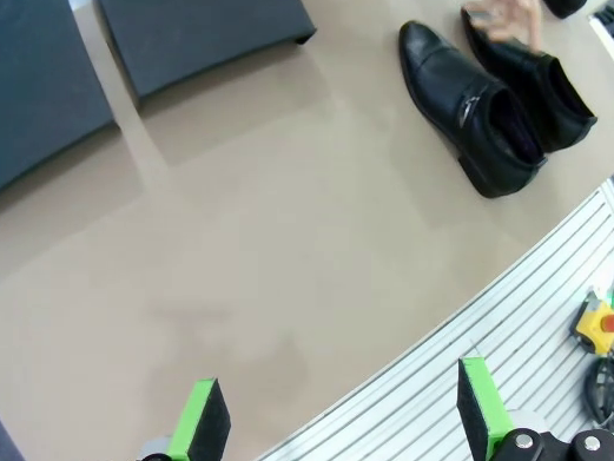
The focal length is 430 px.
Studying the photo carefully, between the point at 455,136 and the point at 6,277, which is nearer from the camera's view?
the point at 6,277

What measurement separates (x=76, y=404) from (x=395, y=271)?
0.390 m

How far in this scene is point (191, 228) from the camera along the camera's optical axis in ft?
1.464

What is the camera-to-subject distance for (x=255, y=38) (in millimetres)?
433

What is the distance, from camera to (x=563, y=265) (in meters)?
0.705

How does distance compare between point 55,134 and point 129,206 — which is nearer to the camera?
point 55,134

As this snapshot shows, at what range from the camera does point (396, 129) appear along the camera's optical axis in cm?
52.4

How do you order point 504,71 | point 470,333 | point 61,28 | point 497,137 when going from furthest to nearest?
point 470,333
point 504,71
point 497,137
point 61,28

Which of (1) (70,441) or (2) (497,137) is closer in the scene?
(1) (70,441)

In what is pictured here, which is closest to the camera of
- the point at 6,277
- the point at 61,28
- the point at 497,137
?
the point at 61,28

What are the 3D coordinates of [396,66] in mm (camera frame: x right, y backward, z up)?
(119, -545, 225)

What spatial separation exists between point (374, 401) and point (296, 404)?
7.94 inches

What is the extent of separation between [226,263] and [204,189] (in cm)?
8.5

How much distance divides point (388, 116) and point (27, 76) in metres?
0.427

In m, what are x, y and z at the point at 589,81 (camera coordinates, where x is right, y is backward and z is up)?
(0.528, -0.649, 0.293)

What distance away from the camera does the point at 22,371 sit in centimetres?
37.4

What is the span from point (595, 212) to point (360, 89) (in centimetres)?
60.0

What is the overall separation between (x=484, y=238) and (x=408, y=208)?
116 millimetres

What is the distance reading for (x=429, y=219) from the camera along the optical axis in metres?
0.508

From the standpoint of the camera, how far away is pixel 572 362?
0.674 metres

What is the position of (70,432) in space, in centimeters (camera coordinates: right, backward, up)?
(-25.9, -37.2, -21.0)

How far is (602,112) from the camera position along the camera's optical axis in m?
0.640

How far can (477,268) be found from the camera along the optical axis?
1.673 ft
